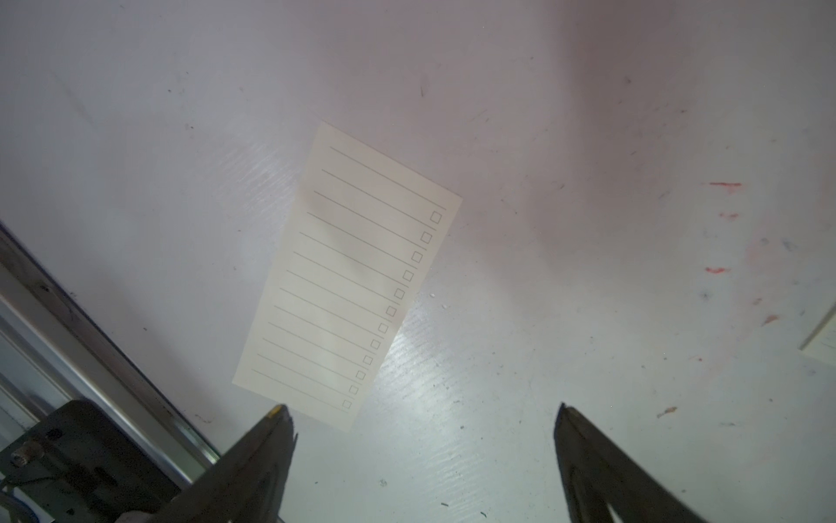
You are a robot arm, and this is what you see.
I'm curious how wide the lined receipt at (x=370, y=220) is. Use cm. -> about 6.9 cm
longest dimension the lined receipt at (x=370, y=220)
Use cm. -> about 13.9 cm
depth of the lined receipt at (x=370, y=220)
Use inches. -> about 5.4 in
